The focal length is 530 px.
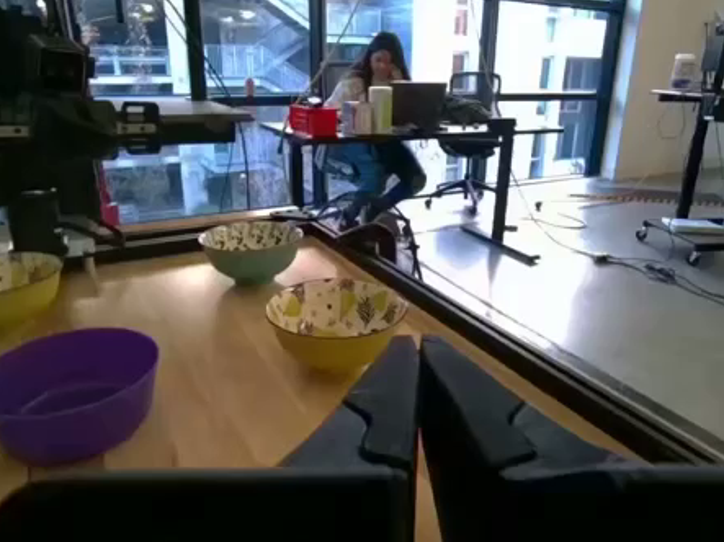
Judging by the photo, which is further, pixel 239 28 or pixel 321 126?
pixel 239 28

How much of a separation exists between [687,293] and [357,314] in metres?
2.790

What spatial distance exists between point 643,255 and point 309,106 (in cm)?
223.0

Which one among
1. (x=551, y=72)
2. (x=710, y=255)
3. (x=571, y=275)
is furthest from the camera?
(x=551, y=72)

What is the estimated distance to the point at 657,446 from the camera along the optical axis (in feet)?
1.155

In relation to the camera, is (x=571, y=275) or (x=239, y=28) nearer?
(x=571, y=275)

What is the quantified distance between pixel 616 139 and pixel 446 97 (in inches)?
104.84

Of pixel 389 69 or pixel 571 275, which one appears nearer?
pixel 389 69

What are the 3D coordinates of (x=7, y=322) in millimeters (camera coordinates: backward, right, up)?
(-503, -334, -49)

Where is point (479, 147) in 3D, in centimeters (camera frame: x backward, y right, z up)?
(-363.0, 80.7, 84.4)

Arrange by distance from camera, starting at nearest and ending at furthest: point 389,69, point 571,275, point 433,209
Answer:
1. point 389,69
2. point 571,275
3. point 433,209

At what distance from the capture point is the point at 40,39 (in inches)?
19.69

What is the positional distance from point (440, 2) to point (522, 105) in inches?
47.11

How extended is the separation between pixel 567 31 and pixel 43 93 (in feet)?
15.932

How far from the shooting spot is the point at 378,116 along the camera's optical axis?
2.541 m

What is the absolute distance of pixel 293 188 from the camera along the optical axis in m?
2.804

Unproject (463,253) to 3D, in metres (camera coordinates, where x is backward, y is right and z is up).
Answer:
(-3.288, 0.628, 0.106)

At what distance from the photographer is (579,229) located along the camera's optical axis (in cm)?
373.4

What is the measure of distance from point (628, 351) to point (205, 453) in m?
2.179

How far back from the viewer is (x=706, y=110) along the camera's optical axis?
302.4cm

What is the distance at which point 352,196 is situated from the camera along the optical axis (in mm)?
3474

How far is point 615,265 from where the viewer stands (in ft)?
10.165

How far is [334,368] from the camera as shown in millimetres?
427
